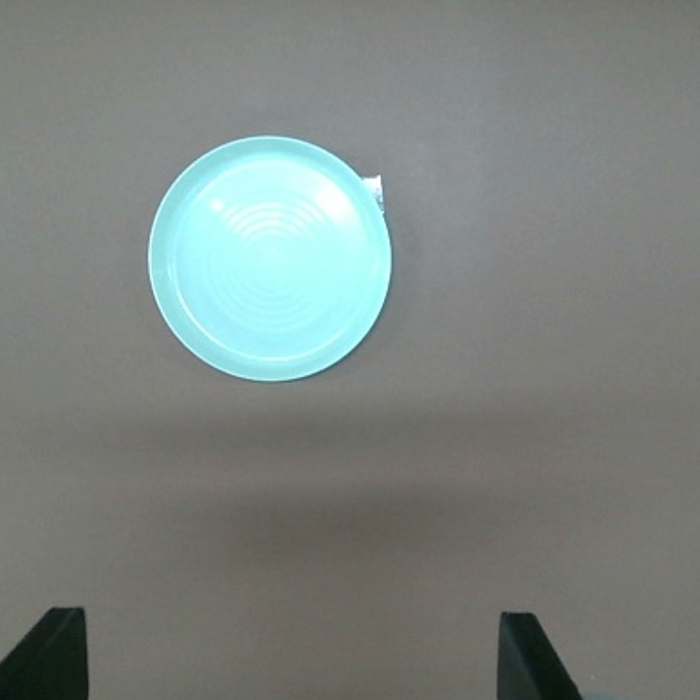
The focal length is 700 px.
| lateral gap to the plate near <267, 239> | 46 millimetres left. |
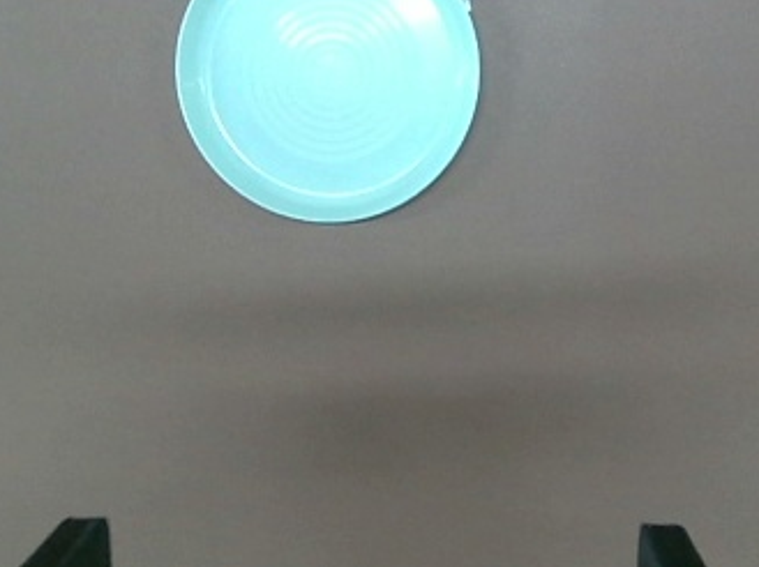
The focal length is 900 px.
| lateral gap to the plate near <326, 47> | 57 millimetres left. |
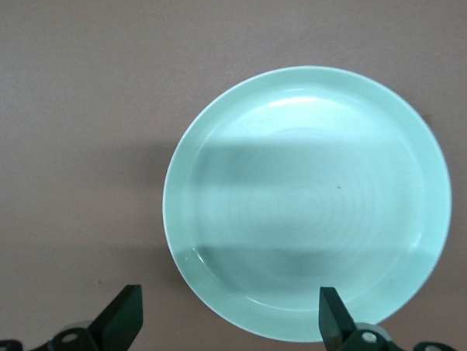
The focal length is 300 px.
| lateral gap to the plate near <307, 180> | 49 millimetres right. |
